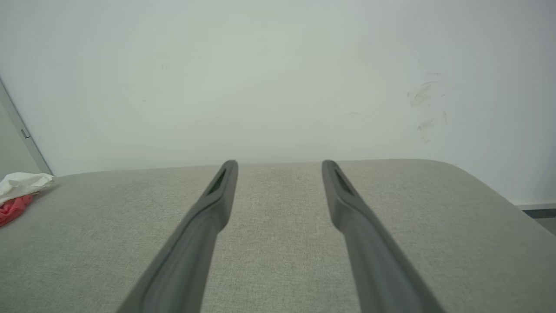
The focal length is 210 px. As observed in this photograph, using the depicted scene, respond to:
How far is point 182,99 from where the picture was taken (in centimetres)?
66.9

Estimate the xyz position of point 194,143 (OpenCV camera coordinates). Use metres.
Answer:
(-0.282, -0.036, 0.725)

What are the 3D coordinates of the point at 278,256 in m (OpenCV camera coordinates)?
(0.002, 0.127, 0.261)

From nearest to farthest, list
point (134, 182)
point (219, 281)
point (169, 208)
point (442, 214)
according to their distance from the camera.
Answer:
point (219, 281) → point (442, 214) → point (169, 208) → point (134, 182)

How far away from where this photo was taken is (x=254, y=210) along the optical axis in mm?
343

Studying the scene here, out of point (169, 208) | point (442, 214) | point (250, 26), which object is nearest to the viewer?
point (442, 214)

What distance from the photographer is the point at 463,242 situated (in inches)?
10.22

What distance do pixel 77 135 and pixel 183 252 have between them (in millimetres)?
1011

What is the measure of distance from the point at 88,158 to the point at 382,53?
1.089 metres

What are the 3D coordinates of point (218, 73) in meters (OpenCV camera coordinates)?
(-0.174, -0.240, 0.625)

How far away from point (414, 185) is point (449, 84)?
0.389 meters

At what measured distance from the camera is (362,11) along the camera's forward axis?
0.529 meters

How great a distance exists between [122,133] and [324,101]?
0.704 meters

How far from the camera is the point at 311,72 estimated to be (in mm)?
598

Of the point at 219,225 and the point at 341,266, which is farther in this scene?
the point at 341,266

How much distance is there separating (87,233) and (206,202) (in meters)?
0.384

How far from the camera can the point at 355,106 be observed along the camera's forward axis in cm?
62.2

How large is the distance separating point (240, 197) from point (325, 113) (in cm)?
38.9

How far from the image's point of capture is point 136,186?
46.1 cm

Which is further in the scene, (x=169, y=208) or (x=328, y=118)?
(x=328, y=118)

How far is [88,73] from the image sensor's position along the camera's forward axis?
0.666m

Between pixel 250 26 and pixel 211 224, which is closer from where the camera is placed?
pixel 211 224

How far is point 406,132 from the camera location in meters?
0.636
